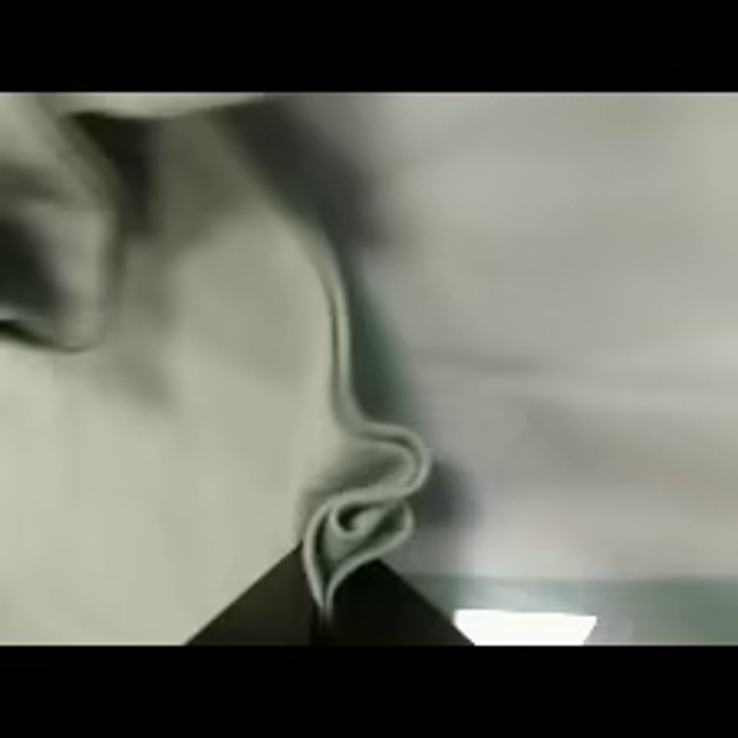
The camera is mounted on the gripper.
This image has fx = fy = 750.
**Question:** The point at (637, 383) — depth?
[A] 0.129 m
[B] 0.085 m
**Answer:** A

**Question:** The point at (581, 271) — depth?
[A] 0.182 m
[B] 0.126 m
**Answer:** B

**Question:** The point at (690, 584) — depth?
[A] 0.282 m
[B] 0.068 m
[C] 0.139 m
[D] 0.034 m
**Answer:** C

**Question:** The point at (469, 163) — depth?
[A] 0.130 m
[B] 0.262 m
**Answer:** A

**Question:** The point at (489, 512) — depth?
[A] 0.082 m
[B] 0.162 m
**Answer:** B

